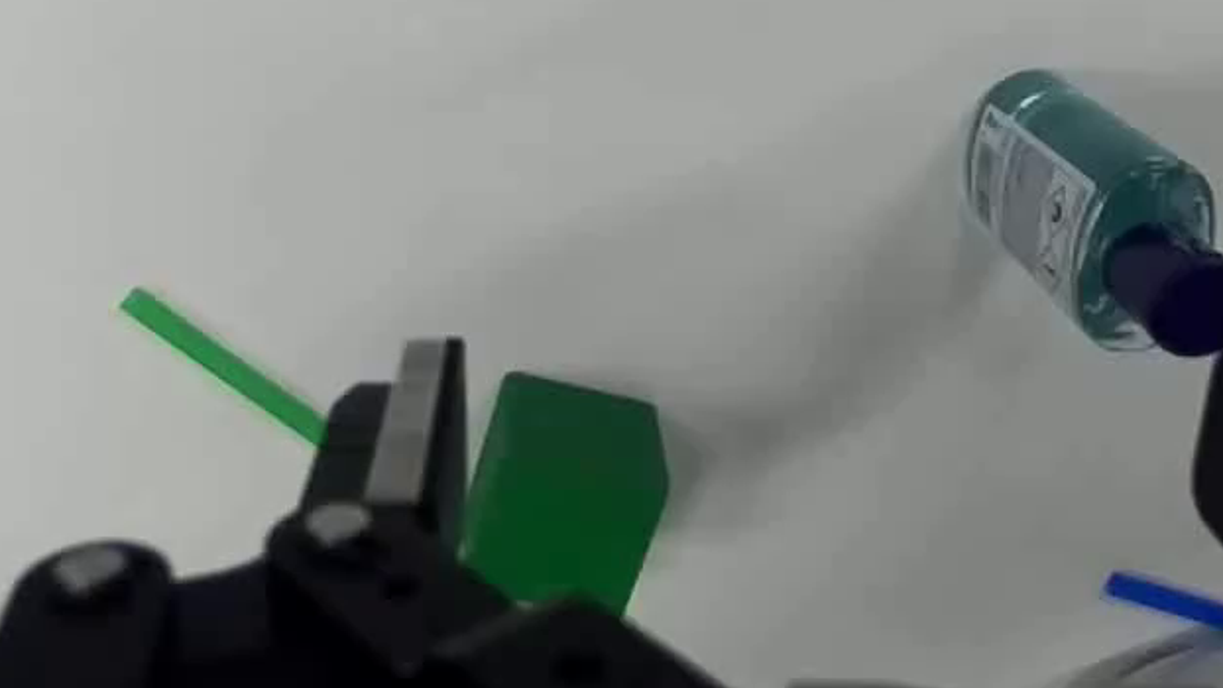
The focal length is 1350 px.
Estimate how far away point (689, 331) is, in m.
0.416
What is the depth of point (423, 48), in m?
0.380
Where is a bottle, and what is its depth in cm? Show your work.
Location: (1092, 201)
Edges: (1040, 286), (1173, 153)
Apparent size = √((1173 - 1040)² + (286 - 153)²) = 188 px
Real size ≈ 4.6 cm
Depth = focal length × real size / apparent size = 1350 × 4.6 / 188 = 33.0 cm
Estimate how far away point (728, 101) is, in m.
0.388
